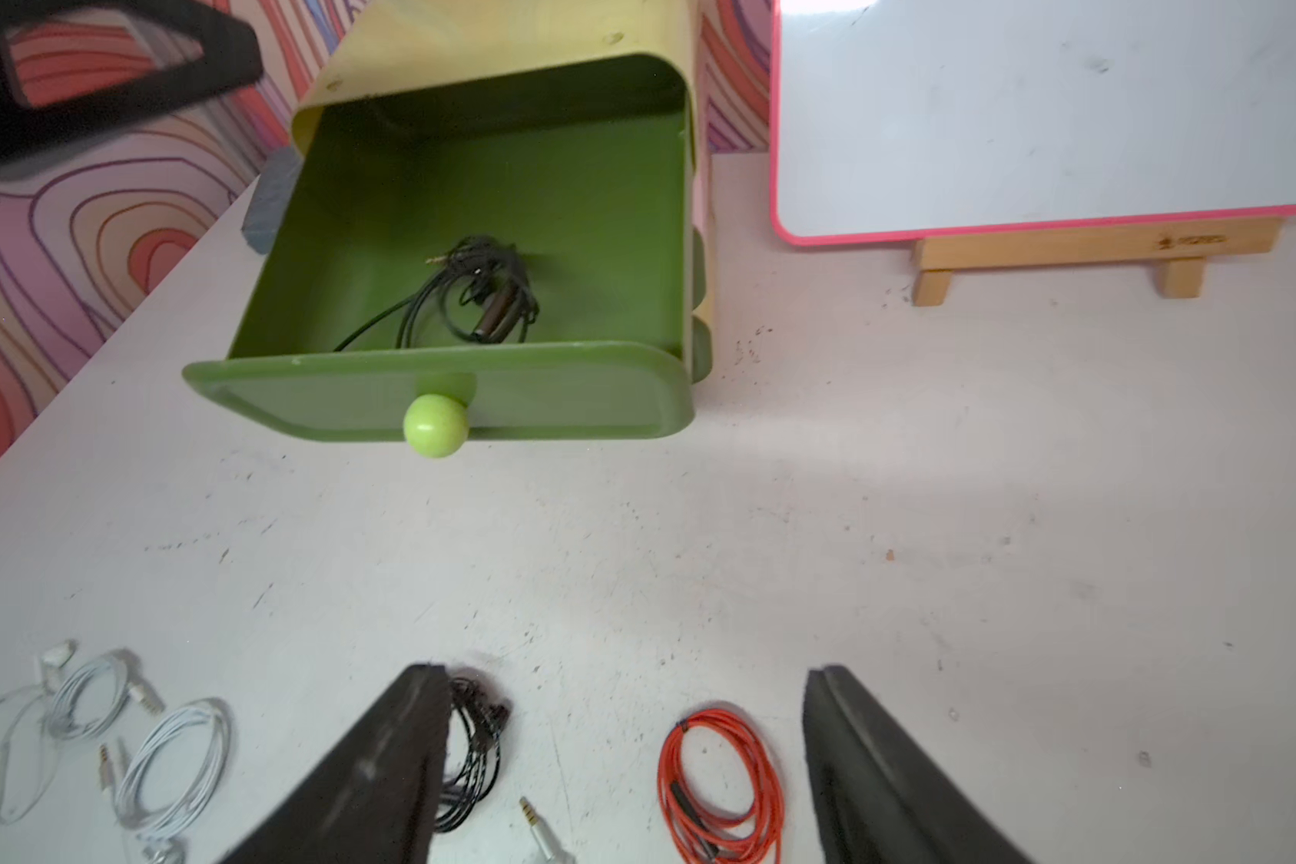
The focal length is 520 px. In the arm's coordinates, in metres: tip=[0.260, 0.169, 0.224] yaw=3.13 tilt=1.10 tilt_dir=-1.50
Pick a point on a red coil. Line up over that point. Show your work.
Red coil: at (720, 781)
Where the gripper would land: (707, 768)
Error right in the picture: about 0.007 m
Error up in the picture: about -0.005 m
Picture right, in the arm's axes = (cos(yaw), sin(yaw)) = (cos(3.13), sin(3.13)) = (-1.000, 0.012)
Picture up, in the arm's axes = (-sin(yaw), cos(yaw)) = (-0.012, -1.000)
Move = error right * picture right + error up * picture up = 0.007 * (-1.000, 0.012) + (-0.005) * (-0.012, -1.000) = (-0.007, 0.005) m
Goal = tip + move = (0.260, 0.169) + (-0.007, 0.005) = (0.253, 0.174) m
Distance to move = sqrt((-0.007)^2 + 0.005^2) = 0.009 m
Lined up before moving (within 0.02 m)? 0.009 < 0.02, so yes
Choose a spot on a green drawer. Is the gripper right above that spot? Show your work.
Green drawer: at (561, 408)
Where the gripper would land: (707, 768)
Error right in the picture: about -0.039 m
Error up in the picture: about 0.102 m
Picture right, in the arm's axes = (cos(yaw), sin(yaw)) = (cos(3.13), sin(3.13)) = (-1.000, 0.012)
Picture up, in the arm's axes = (-sin(yaw), cos(yaw)) = (-0.012, -1.000)
Move = error right * picture right + error up * picture up = -0.039 * (-1.000, 0.012) + 0.102 * (-0.012, -1.000) = (0.038, -0.102) m
Goal = tip + move = (0.260, 0.169) + (0.038, -0.102) = (0.298, 0.067) m
Distance to move = sqrt(0.038^2 + (-0.102)^2) = 0.109 m
Lined up (within 0.02 m)? 0.109 >= 0.02, so no
